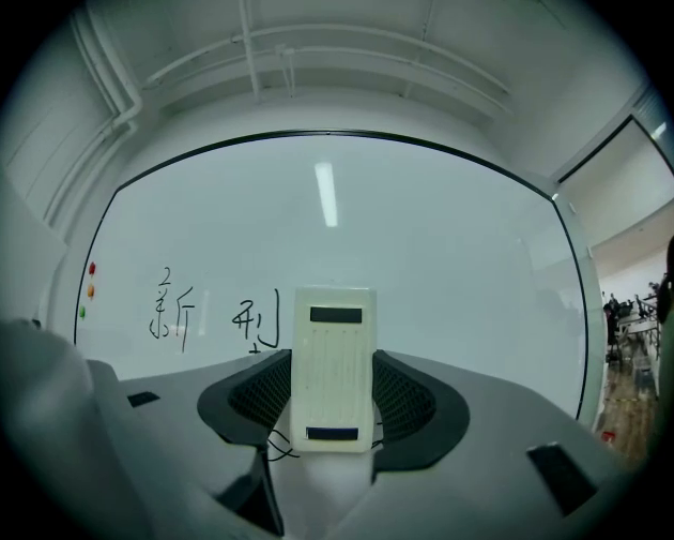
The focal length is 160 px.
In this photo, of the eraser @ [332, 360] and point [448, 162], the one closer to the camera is the eraser @ [332, 360].
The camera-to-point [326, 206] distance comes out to 15.3 cm.
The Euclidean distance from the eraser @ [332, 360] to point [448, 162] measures 29.1 cm.
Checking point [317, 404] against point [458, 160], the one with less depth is point [317, 404].
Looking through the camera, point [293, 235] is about 14.3 cm away.
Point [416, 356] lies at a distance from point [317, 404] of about 8.5 cm.
